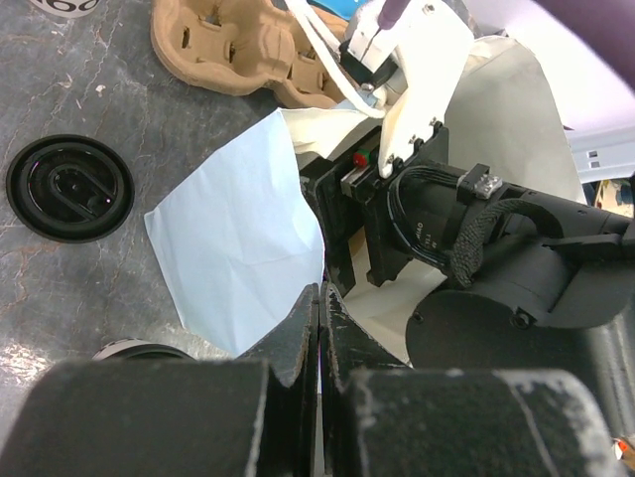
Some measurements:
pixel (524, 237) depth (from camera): 15.9 centimeters
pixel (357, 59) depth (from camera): 17.1 centimeters
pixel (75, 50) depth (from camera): 32.6 centimeters
